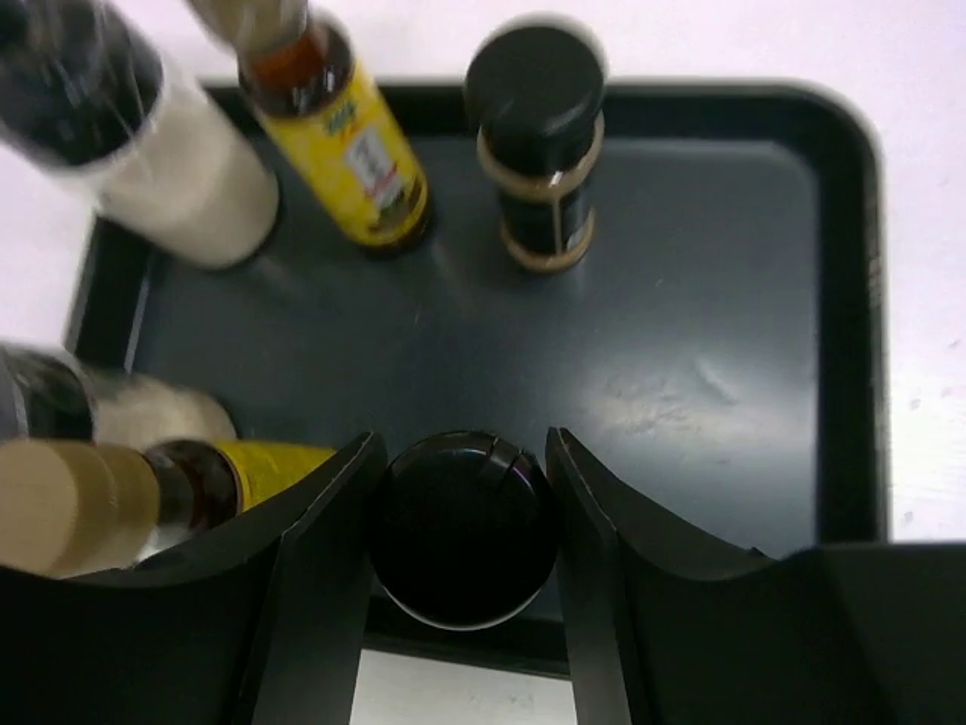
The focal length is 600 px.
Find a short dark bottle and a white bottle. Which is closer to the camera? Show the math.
Short dark bottle: at (461, 532), depth ≈ 12.1 cm
White bottle: at (175, 172), depth ≈ 22.3 cm
Compare the depths: 12.1 < 22.3
Closer to the camera: short dark bottle
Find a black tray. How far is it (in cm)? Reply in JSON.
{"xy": [858, 302], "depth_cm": 22.8}
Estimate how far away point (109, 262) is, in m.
0.278
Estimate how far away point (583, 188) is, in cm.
20.5
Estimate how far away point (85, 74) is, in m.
0.183
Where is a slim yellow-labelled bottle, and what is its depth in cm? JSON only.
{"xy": [344, 145], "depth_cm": 19.7}
